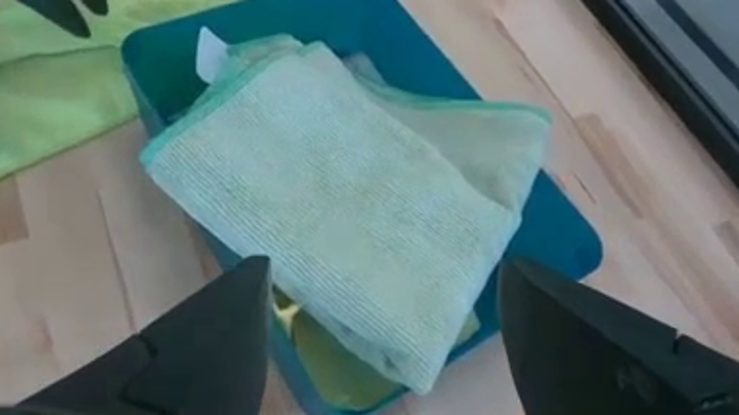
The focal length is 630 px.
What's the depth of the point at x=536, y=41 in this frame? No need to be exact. around 54 cm
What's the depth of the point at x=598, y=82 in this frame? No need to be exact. around 53 cm
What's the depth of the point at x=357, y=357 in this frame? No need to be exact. around 33 cm
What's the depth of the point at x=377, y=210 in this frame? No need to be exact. around 32 cm
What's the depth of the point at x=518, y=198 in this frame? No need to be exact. around 35 cm
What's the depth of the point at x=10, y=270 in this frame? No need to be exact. around 34 cm
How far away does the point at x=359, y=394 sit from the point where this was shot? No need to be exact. around 33 cm
